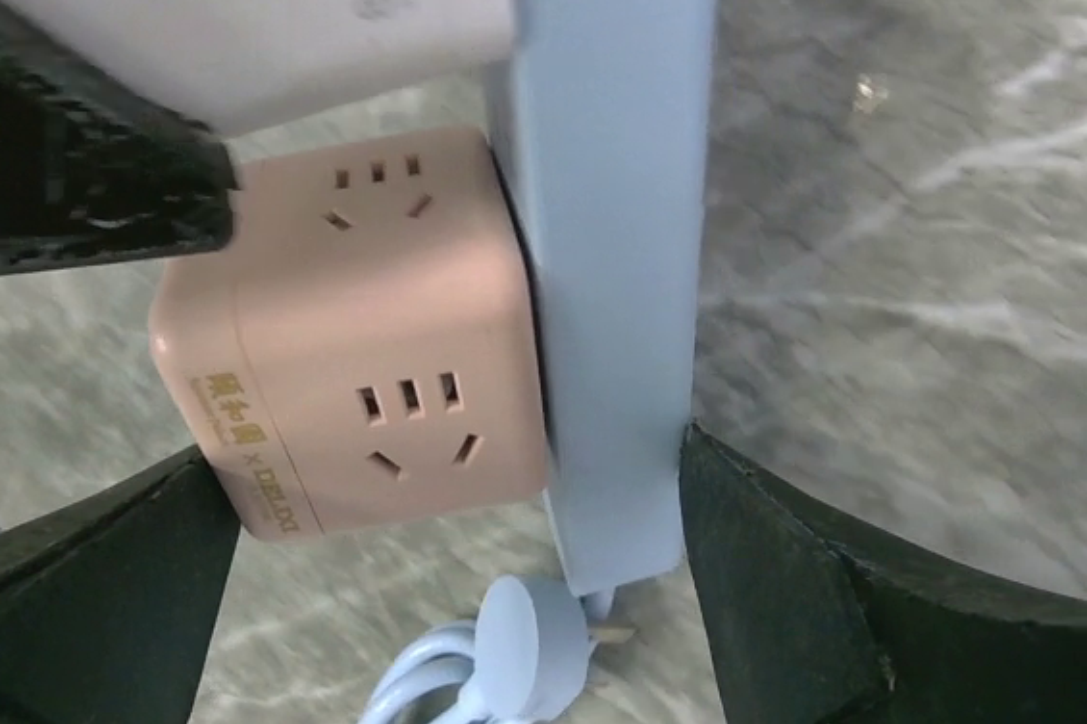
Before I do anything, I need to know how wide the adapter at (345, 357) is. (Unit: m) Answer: approximately 0.054 metres
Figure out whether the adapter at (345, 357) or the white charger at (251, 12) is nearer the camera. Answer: the white charger
